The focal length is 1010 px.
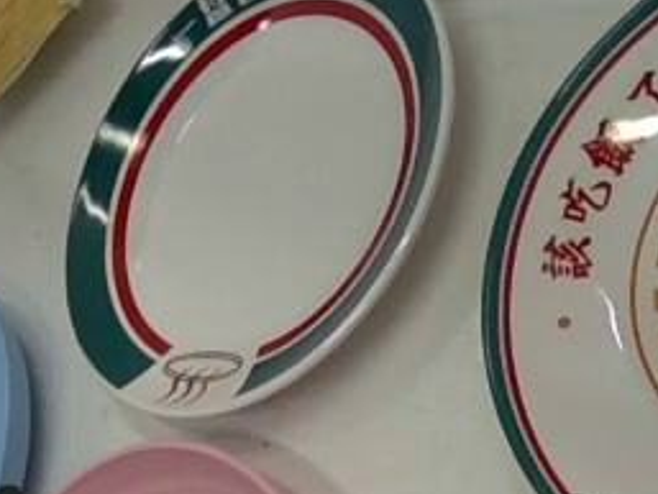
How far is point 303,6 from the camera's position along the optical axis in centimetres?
42.8

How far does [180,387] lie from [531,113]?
0.162 metres

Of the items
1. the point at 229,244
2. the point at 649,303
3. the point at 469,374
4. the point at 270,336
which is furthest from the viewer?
the point at 229,244

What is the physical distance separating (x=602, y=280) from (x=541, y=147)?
0.149 ft

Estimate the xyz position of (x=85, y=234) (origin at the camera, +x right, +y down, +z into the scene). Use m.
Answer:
(-0.109, -0.005, 0.455)

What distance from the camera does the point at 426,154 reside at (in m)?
0.343

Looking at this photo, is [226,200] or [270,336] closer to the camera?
[270,336]

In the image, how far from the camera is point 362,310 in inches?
13.06

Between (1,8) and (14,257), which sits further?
(1,8)

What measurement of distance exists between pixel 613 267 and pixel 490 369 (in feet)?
0.158

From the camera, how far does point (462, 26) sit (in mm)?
382

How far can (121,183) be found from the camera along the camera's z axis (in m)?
0.462

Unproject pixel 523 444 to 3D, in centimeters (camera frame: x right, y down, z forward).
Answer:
(5.4, 5.5, 27.5)

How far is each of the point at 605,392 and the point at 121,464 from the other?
18.9 cm

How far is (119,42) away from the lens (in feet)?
1.745

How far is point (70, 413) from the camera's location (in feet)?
1.465

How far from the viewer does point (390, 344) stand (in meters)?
0.347

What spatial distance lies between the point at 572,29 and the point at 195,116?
6.97 inches

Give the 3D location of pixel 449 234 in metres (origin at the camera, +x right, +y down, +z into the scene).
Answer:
(0.041, -0.004, 0.350)

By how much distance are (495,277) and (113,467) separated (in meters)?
0.170

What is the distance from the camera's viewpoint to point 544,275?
303 mm

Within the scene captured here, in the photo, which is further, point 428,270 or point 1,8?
point 1,8

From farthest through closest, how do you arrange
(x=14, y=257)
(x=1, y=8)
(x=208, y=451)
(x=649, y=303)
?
(x=1, y=8), (x=14, y=257), (x=208, y=451), (x=649, y=303)
